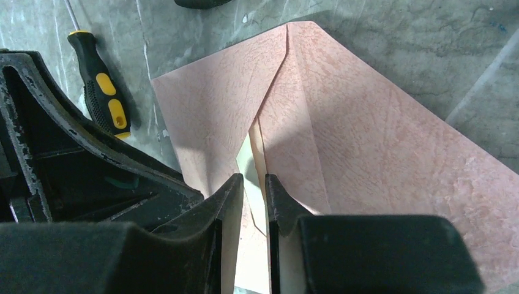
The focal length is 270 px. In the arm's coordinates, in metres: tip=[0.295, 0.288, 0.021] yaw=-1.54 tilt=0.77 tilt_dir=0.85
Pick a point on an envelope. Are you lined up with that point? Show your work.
Envelope: pixel (365, 156)
Going straight down, the gripper lands at: (258, 175)
Gap right in the picture ≈ 0.056 m
Gap up in the picture ≈ 0.026 m
Picture right, in the arm's axes = (cos(yaw), sin(yaw)) = (cos(-1.54), sin(-1.54)) = (0.031, -1.000)
Picture up, in the arm's axes = (-sin(yaw), cos(yaw)) = (1.000, 0.031)
Move = gap right × picture right + gap up × picture up = 0.056 × (0.031, -1.000) + 0.026 × (1.000, 0.031) = (0.028, -0.055) m
Target = tip + move = (0.295, 0.288) + (0.028, -0.055) = (0.323, 0.233) m
Length of the move = √(0.028² + (-0.055)²) = 0.062 m
Lined up (within 0.02 m)? 0.062 ≥ 0.02, so no
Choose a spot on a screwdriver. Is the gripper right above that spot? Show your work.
Screwdriver: pixel (105, 101)
Going straight down, the gripper lands at: (258, 175)
Gap right in the picture ≈ -0.125 m
Gap up in the picture ≈ 0.033 m
Picture right, in the arm's axes = (cos(yaw), sin(yaw)) = (cos(-1.54), sin(-1.54)) = (0.031, -1.000)
Picture up, in the arm's axes = (-sin(yaw), cos(yaw)) = (1.000, 0.031)
Move = gap right × picture right + gap up × picture up = -0.125 × (0.031, -1.000) + 0.033 × (1.000, 0.031) = (0.029, 0.126) m
Target = tip + move = (0.295, 0.288) + (0.029, 0.126) = (0.324, 0.414) m
Length of the move = √(0.029² + 0.126²) = 0.129 m
Lined up (within 0.02 m)? 0.129 ≥ 0.02, so no
